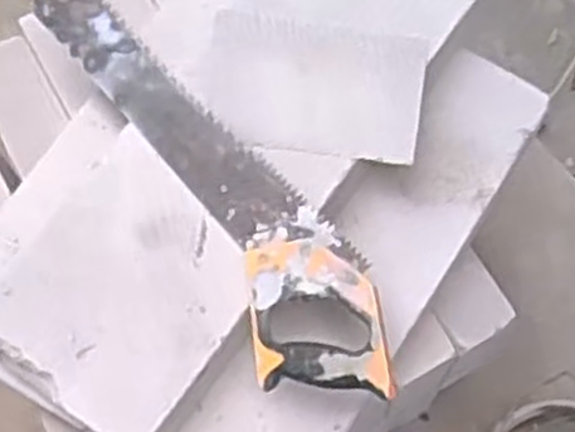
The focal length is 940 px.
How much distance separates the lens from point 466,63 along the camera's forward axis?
94.9 cm

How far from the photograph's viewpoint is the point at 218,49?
0.858m

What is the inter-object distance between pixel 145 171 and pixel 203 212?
0.066 metres

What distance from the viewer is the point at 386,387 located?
75.5 centimetres

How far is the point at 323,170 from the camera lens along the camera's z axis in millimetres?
853

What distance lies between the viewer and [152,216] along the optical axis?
85.1cm

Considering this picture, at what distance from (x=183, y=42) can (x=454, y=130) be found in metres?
0.284

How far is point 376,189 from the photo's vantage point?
0.923 m

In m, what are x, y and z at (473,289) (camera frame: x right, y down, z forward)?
(0.194, 0.076, 0.972)

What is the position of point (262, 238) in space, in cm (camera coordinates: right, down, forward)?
(-2.1, 1.9, 82.6)

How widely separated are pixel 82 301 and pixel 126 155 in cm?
13.9

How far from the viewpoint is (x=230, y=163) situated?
846 mm

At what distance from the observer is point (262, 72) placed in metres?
0.856

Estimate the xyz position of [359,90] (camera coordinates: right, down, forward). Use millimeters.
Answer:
(65, -114, 849)

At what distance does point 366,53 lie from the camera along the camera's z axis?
83.9 centimetres

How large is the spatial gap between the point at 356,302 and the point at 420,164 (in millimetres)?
209
